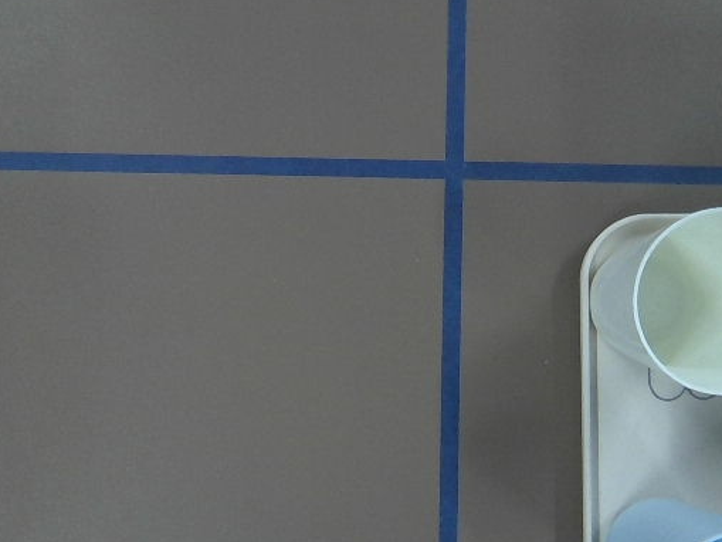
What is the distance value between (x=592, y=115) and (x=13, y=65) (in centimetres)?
31.5

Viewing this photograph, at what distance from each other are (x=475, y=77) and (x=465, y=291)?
116 millimetres

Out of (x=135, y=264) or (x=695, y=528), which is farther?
(x=135, y=264)

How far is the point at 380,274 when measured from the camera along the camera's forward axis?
0.355m

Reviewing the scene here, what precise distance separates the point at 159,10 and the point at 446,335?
0.770 ft

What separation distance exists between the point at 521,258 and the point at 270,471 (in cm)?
17.6

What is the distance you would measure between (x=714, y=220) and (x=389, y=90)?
0.174 metres

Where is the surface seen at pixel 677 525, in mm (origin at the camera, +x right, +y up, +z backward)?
(147, -119, -304)

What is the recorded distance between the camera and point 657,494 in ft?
1.149

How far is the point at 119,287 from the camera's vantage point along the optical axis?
353mm

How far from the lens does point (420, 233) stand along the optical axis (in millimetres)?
356

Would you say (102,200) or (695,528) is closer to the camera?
(695,528)

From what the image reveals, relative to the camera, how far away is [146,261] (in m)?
0.354

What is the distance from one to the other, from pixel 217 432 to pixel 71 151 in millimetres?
171

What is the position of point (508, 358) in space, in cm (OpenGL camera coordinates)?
(7.9, -4.7, -35.2)

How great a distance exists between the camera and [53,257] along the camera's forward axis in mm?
354

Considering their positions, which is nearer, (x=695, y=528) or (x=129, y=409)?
(x=695, y=528)

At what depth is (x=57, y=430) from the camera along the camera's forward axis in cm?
34.9

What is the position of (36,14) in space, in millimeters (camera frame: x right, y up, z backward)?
(-177, 139, -360)

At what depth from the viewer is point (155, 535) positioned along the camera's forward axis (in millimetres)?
347

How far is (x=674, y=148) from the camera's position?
1.182ft
